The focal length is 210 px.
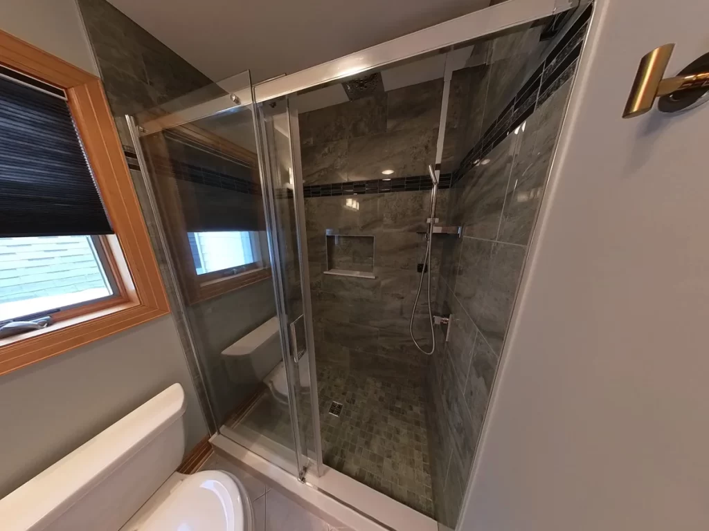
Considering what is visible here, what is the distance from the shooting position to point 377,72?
1.99 feet

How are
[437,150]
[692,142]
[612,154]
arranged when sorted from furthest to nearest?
[437,150] > [612,154] > [692,142]

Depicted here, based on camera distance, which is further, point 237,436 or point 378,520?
point 237,436

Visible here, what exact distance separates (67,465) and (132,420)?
6.9 inches

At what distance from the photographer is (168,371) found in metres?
1.13

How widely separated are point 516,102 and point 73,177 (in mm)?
1670

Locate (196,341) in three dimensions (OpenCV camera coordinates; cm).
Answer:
(-97, 46, 128)

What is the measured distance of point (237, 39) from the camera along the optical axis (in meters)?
1.06

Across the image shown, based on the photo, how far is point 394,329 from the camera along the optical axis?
5.83 ft

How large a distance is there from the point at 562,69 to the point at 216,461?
2370 mm

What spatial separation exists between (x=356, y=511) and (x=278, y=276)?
1256mm

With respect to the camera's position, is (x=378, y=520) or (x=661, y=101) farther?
(x=378, y=520)

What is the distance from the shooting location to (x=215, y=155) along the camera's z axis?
1.23 m

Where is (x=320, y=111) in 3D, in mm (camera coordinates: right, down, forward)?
(-271, -1218, 1647)

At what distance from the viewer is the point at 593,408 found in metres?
0.35

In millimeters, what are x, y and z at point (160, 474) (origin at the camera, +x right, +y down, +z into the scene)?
(-858, 929, 924)

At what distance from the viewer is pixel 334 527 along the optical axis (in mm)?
1059

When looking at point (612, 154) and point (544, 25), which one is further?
point (544, 25)

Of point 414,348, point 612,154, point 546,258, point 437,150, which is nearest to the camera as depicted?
point 612,154

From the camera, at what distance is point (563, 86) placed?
1.51ft

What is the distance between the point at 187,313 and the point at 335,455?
4.24ft

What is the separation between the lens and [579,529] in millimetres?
354

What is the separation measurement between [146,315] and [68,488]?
601 mm
